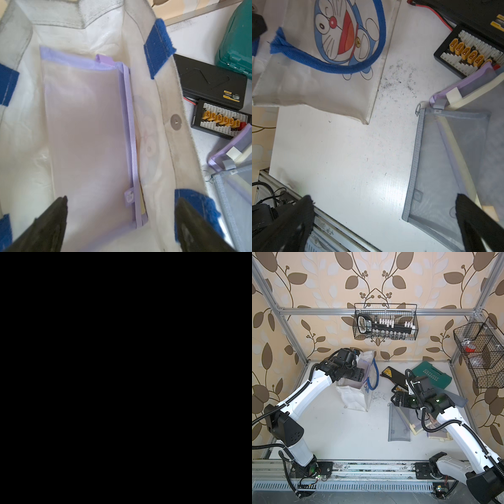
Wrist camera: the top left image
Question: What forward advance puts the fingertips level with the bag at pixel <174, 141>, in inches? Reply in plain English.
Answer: In the pointing direction, the distance still to close between the jaws and the bag at pixel <174, 141> is 1.9 inches.

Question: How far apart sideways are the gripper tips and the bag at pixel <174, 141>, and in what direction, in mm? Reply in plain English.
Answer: Compared with the fingertips, the bag at pixel <174, 141> sits off to the side by 49 millimetres right.

